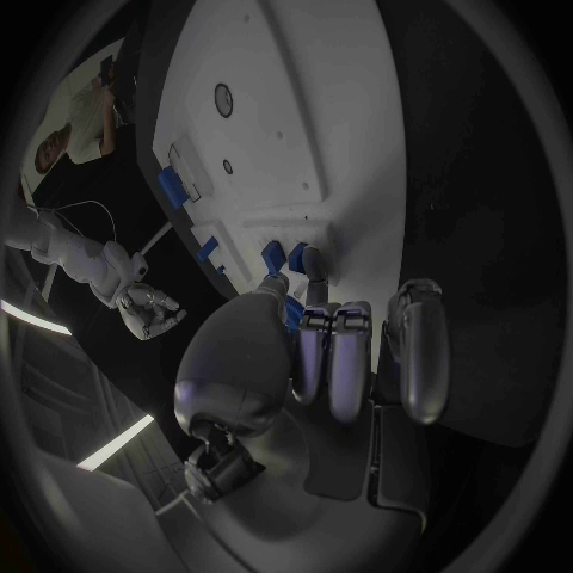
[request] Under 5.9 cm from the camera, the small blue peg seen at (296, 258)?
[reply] No.
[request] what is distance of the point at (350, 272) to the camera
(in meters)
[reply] It's about 0.138 m away.
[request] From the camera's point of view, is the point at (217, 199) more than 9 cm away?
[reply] Yes.
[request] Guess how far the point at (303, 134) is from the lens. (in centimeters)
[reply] The point at (303, 134) sits about 7.6 cm away.
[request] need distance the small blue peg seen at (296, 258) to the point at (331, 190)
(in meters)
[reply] roughly 0.055 m
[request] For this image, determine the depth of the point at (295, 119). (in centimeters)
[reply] 7.3 cm.
